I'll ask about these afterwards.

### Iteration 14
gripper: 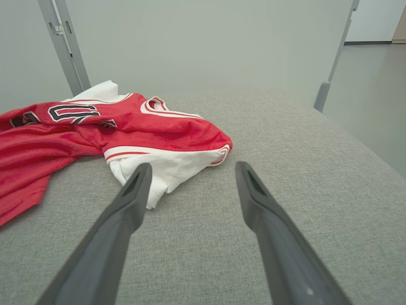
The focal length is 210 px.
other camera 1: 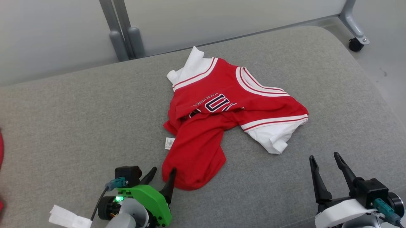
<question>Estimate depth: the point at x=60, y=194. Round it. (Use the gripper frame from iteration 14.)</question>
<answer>~22 centimeters</answer>
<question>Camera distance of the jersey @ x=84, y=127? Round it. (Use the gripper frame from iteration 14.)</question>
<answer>~26 centimeters</answer>

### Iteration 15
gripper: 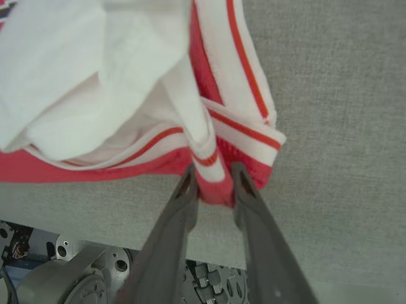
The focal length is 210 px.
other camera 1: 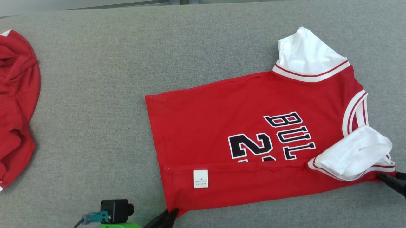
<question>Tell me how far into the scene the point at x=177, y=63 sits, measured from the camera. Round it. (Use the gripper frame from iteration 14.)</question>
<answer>~76 centimeters</answer>

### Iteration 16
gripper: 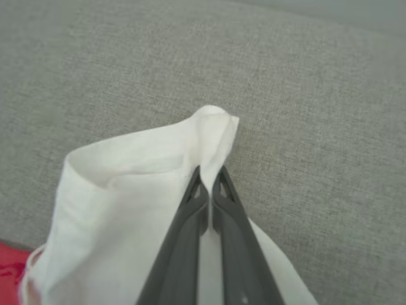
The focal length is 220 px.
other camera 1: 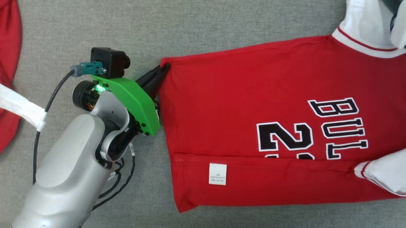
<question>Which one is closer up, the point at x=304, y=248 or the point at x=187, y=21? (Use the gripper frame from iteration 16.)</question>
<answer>the point at x=304, y=248</answer>
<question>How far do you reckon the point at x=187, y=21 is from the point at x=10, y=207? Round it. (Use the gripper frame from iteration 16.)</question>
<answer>~18 centimeters</answer>
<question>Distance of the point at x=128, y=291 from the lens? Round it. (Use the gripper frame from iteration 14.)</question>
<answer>~16 centimeters</answer>
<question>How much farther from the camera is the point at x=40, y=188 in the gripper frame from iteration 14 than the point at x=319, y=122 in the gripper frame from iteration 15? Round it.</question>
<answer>10 centimeters</answer>
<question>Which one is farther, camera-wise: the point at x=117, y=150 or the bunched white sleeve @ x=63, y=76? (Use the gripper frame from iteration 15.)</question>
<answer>the point at x=117, y=150</answer>
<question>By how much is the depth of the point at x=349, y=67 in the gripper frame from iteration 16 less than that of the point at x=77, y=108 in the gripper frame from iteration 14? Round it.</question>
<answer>11 centimeters</answer>
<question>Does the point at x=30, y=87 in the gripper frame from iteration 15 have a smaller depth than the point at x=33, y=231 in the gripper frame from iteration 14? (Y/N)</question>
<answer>Y</answer>
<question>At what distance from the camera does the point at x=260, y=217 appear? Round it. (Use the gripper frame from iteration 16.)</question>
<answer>~13 centimeters</answer>
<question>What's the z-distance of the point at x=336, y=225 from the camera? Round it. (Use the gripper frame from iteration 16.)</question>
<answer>~13 centimeters</answer>
